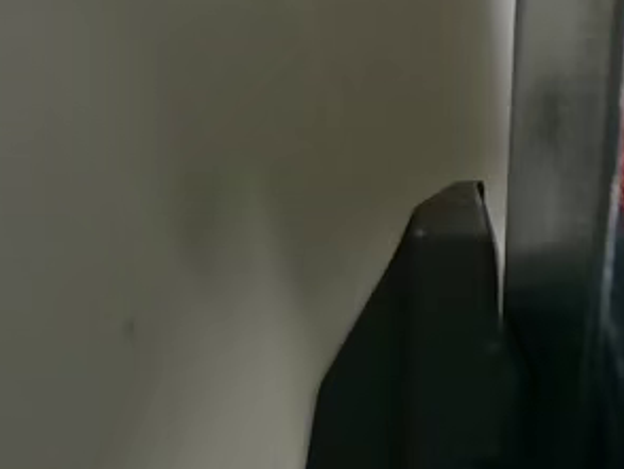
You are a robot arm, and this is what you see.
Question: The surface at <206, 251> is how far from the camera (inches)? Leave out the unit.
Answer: 3.6

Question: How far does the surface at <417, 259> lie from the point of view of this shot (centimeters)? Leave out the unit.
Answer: 7.4

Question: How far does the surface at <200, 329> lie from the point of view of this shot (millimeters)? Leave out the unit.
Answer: 93

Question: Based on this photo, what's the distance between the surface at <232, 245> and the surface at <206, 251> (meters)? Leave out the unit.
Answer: 0.004

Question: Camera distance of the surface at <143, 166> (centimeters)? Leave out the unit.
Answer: 8.3

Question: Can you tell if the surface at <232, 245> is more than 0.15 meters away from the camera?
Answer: nope

